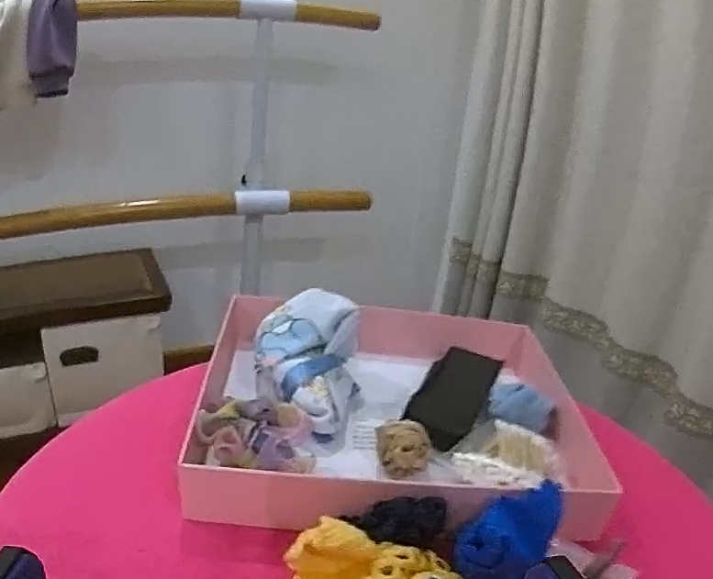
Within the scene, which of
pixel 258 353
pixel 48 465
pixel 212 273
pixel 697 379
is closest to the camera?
pixel 48 465

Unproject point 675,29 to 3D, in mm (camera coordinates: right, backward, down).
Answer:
(709, -1026, -597)

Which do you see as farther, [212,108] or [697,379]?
[212,108]

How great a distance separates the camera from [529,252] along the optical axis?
1.556 m

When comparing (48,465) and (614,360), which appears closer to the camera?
(48,465)

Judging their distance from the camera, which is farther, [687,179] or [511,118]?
[511,118]

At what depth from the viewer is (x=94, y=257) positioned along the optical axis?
142.0 cm

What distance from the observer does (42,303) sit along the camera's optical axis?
1174mm

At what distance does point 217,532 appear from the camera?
32.8 centimetres

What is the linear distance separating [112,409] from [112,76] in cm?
118.2

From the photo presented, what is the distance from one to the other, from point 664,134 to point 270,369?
110.2 centimetres

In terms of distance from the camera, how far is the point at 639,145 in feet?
4.072

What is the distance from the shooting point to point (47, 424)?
4.082ft

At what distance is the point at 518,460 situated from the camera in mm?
384

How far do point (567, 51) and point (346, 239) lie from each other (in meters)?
0.916

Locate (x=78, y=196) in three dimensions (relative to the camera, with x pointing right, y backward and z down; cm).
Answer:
(-73.0, -140.0, -27.3)

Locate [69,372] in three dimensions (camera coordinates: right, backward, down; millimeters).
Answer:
(-673, -1218, 179)

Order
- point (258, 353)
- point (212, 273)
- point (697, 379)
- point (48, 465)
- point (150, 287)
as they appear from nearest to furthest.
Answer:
point (48, 465) → point (258, 353) → point (697, 379) → point (150, 287) → point (212, 273)

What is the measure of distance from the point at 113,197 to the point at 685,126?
1.416m

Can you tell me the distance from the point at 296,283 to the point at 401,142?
566 mm

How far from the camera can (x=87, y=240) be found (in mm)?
1439

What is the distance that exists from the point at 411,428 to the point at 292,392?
95 mm

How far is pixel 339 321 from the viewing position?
46.4 cm
